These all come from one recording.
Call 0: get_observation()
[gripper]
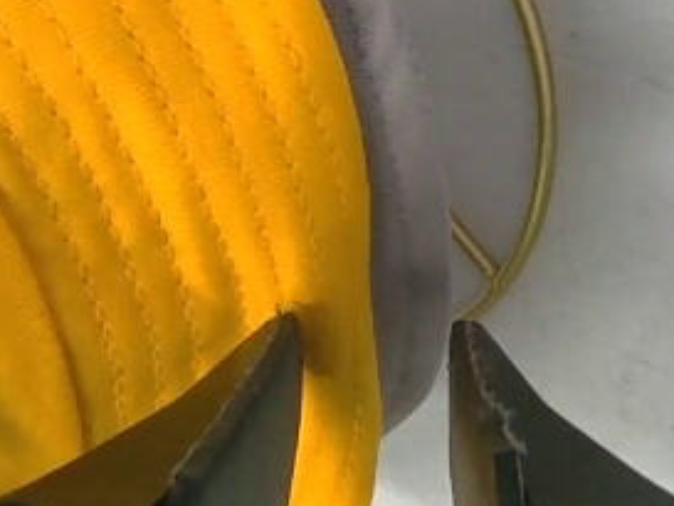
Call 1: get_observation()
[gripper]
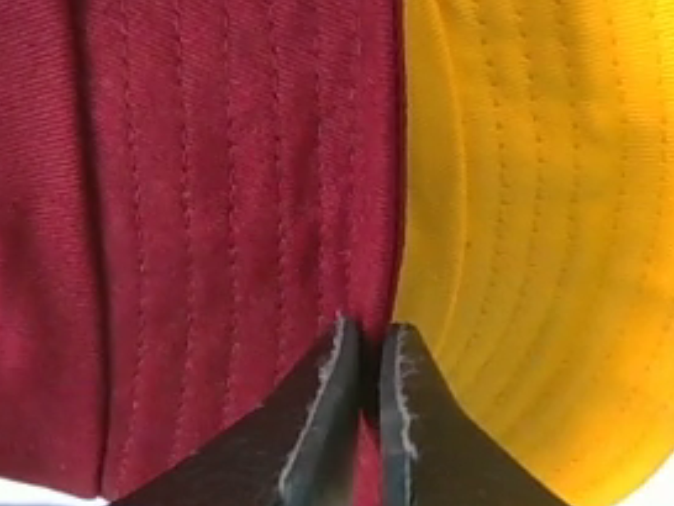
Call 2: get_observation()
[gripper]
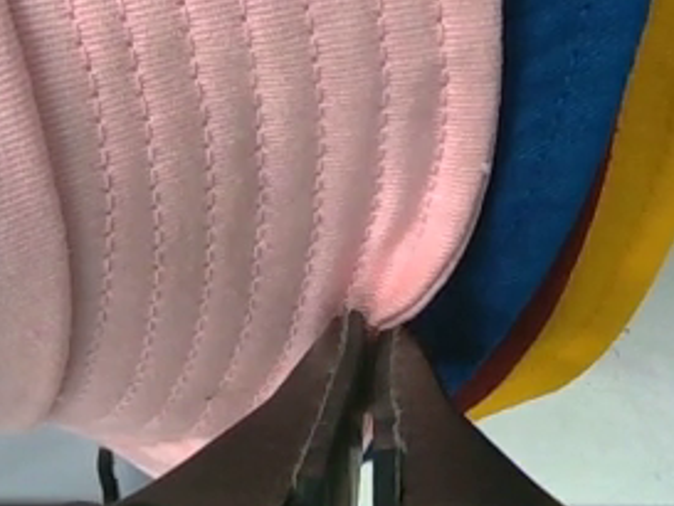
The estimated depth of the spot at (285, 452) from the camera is 9.3 centimeters.
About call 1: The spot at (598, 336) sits 17.0 centimeters from the camera.
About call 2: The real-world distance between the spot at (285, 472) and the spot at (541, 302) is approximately 7.6 centimeters.
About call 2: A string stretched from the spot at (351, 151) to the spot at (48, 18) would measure 4.4 centimeters.
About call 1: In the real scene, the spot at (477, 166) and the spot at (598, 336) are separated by 3.9 centimeters, point to point.
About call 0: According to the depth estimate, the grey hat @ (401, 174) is 14.0 centimeters from the camera.
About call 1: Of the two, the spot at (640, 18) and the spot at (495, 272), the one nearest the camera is the spot at (640, 18).
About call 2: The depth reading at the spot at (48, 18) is 11.8 centimeters.
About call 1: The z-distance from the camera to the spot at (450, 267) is 16.4 centimeters.
